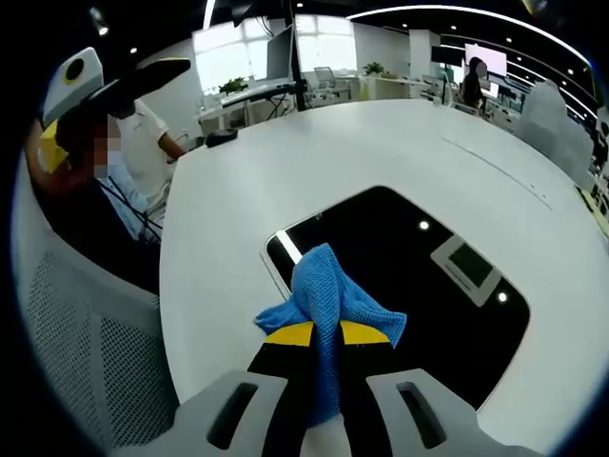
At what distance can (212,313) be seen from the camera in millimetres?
147

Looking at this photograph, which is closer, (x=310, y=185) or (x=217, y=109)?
(x=310, y=185)

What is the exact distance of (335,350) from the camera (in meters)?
0.094

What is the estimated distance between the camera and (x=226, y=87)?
1.936 metres

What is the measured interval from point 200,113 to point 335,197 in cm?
232.6

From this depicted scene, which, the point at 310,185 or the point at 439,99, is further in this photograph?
the point at 439,99

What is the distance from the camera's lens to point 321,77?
9.761 feet

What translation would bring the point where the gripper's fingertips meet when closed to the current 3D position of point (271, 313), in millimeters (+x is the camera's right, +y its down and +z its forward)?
(-42, 0, 1)

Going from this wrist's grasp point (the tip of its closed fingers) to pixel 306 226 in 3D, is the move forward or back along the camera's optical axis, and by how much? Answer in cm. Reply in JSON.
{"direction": "forward", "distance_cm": 7.2}

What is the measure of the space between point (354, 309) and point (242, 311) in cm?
9.1

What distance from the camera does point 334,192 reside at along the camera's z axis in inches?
9.46

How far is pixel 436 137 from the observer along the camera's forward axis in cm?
36.4

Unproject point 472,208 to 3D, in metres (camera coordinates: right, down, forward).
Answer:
(0.199, -0.032, 0.196)

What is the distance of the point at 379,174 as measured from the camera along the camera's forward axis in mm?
260

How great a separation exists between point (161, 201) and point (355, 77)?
13.239ft

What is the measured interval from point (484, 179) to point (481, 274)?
21.4 centimetres

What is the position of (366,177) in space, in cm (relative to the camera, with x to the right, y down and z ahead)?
(6.9, -7.6, 25.8)

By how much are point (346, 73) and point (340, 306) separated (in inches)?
193.92

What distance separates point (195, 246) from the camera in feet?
0.676

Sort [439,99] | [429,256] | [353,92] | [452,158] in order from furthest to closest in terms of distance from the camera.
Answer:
[353,92] > [439,99] > [452,158] > [429,256]

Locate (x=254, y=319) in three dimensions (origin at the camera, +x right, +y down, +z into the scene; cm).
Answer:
(-4.7, 6.7, 14.2)

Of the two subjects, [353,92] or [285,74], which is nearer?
[285,74]

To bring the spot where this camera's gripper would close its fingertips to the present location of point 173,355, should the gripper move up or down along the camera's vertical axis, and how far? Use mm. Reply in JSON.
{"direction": "down", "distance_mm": 51}

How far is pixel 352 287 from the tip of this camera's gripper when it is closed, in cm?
2.4

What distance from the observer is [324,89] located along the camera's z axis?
9.964 feet

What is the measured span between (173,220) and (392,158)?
0.358m

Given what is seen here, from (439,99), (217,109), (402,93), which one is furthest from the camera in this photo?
(402,93)
